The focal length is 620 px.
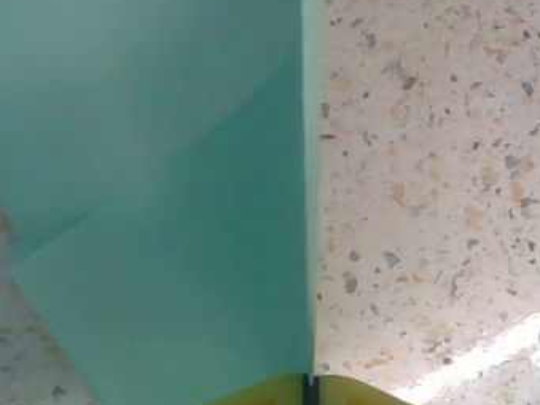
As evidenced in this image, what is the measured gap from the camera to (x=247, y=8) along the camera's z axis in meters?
0.12

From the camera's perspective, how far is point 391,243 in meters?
0.13

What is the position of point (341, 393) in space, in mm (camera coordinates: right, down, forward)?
(10, 25, 83)

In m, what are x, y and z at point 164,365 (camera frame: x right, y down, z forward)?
(-0.021, 0.032, 0.126)

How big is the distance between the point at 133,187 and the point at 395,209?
0.173 feet

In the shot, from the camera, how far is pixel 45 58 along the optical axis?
0.12 meters

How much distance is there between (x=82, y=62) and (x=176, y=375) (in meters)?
0.06

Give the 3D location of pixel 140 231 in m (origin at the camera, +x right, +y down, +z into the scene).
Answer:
(-0.025, 0.006, 0.123)

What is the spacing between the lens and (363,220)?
0.414 ft

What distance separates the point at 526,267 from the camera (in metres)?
0.13

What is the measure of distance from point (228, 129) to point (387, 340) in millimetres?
54

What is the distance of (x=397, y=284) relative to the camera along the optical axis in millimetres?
128

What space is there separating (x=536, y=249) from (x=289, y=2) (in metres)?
0.07

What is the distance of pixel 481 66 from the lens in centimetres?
12.6

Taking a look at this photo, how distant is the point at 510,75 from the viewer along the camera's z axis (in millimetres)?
127

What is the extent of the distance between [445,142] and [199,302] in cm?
6.0

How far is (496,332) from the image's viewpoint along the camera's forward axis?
132 millimetres

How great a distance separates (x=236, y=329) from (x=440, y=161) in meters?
0.05
